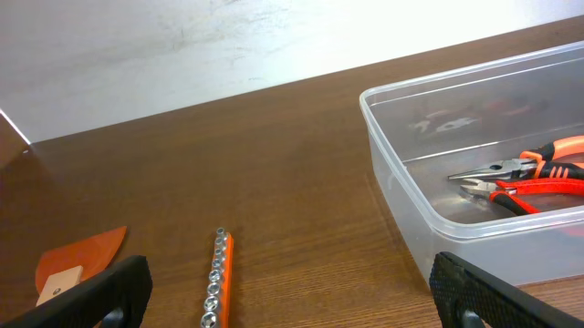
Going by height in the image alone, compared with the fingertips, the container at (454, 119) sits higher.
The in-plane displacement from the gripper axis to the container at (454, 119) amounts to 175 millimetres to the right and 24 millimetres down.
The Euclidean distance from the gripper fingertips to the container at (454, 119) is 296 millimetres.
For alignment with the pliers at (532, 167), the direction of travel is right.
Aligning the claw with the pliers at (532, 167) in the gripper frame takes 236 millimetres to the right and 57 millimetres down.
